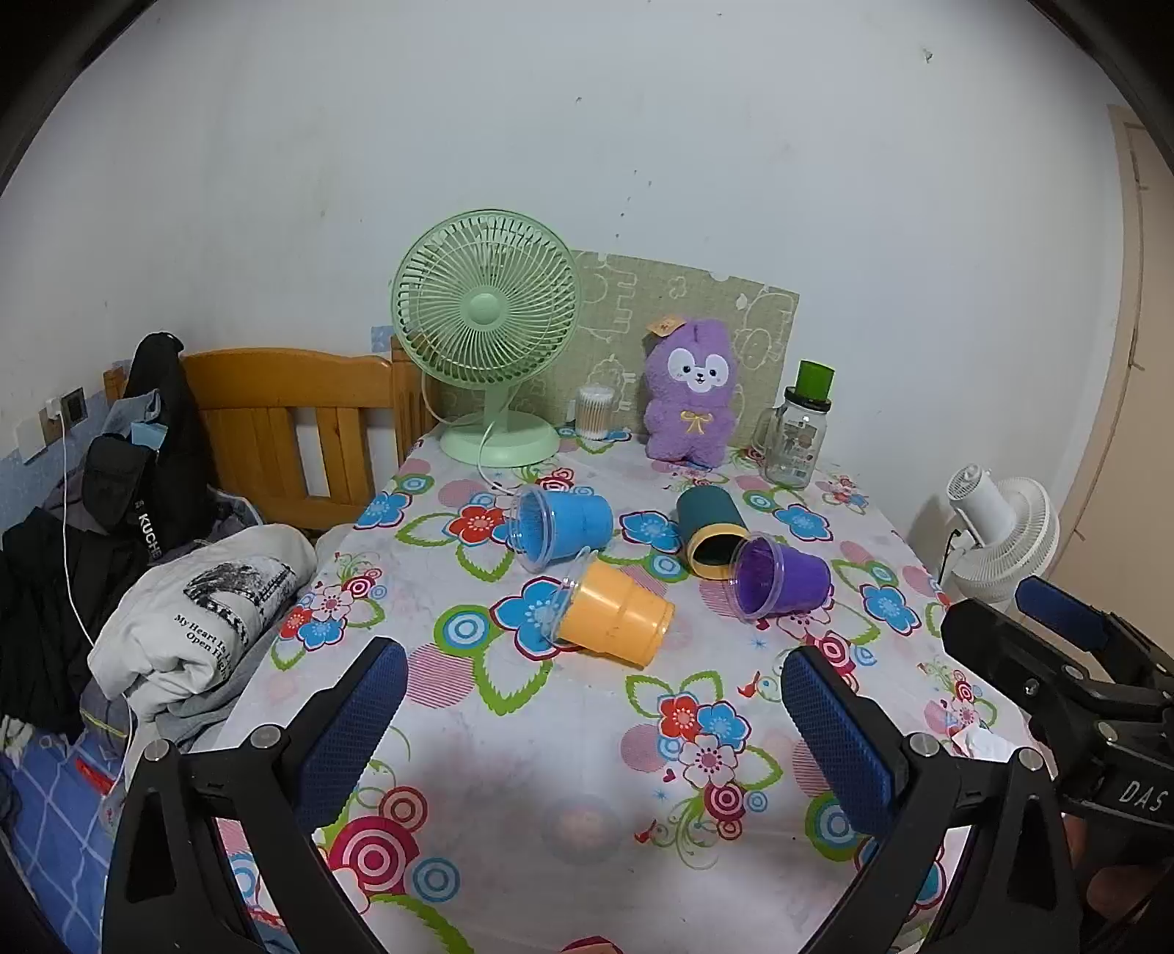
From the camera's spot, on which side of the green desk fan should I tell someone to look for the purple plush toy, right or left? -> right
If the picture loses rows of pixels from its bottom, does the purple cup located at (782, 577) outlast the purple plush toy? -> no
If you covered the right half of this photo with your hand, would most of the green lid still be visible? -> no
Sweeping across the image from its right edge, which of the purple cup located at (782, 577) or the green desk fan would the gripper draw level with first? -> the purple cup
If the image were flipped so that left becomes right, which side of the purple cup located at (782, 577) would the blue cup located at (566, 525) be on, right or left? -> right
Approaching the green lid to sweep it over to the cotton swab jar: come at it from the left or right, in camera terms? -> right
